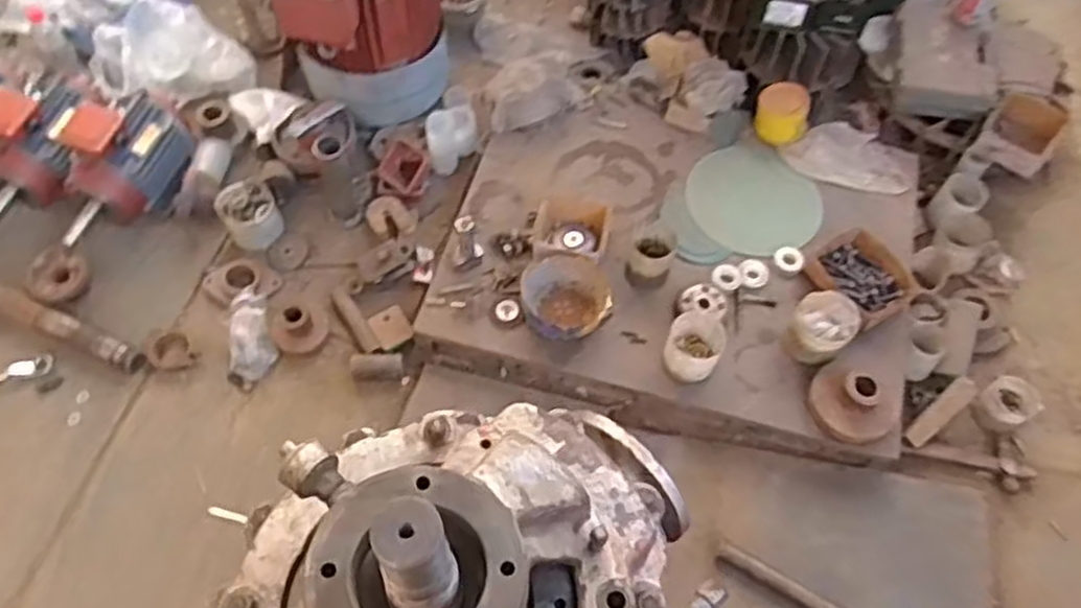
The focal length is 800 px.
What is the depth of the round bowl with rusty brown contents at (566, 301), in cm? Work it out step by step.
Edge pixels: (520, 297), (612, 297)
True size ≈ 18.2 cm
Apparent size = 612 - 520 = 92 px
Depth = focal length × true size / apparent size = 800 × 18.2 / 92 = 158.3 cm
